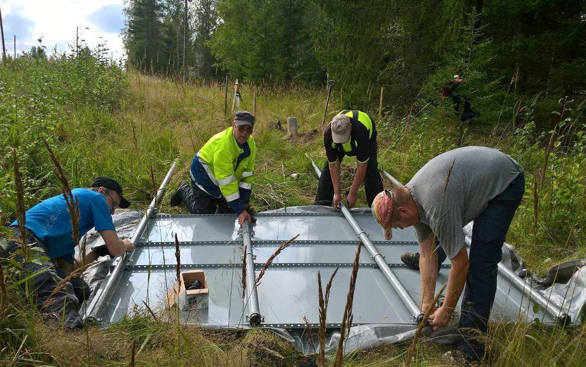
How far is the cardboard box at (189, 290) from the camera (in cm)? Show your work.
Edges: (165, 293), (208, 293)
Physical span ≈ 29.2 cm
Span in the image = 208 − 165 = 43 px
Focal length ≈ 420 px
Distance from the camera = focal length × physical span / span in the image = 420 × 29.2 / 43 = 285.2 cm
